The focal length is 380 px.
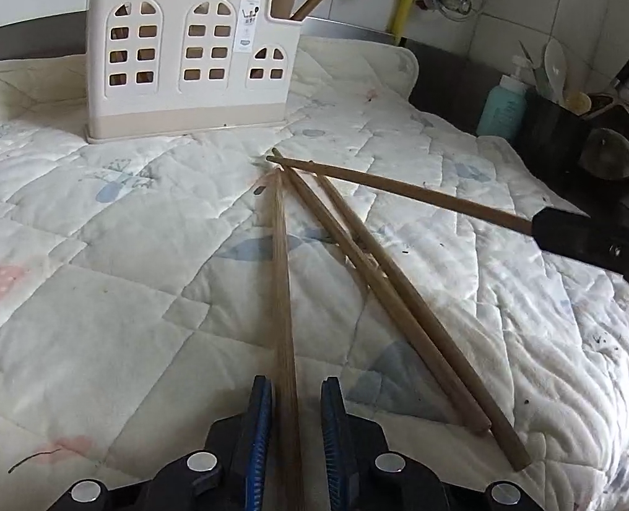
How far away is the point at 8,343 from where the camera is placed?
10.9 cm

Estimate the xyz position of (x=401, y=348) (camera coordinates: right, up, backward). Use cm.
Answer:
(3.6, -3.8, -15.2)

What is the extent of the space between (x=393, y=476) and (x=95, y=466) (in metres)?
0.09

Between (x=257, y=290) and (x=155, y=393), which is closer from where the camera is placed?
(x=155, y=393)

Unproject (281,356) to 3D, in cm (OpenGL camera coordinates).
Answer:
(-1.2, -3.7, -13.7)

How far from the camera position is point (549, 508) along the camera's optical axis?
0.10 metres

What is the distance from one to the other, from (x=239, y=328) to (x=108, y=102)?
0.23 metres

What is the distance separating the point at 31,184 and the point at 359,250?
0.22 metres

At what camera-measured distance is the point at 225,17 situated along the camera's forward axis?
26.2 cm

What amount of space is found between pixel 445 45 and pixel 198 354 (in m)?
0.70

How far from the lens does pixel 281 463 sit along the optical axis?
0.337 feet

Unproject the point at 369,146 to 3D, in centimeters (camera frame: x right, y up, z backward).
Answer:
(5.4, 10.6, -35.7)

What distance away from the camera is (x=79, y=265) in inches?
5.97

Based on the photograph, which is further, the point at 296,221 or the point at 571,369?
the point at 296,221

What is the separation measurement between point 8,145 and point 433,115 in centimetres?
56.0

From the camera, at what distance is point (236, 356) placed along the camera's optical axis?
13.3 centimetres

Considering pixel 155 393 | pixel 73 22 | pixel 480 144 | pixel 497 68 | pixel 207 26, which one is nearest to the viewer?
pixel 155 393

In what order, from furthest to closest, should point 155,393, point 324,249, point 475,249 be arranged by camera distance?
point 475,249 → point 324,249 → point 155,393

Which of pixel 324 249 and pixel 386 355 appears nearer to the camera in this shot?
pixel 386 355

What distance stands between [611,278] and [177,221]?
13.38 inches

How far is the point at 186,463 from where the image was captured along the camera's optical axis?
70mm

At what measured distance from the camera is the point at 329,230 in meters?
0.21

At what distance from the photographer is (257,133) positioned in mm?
325
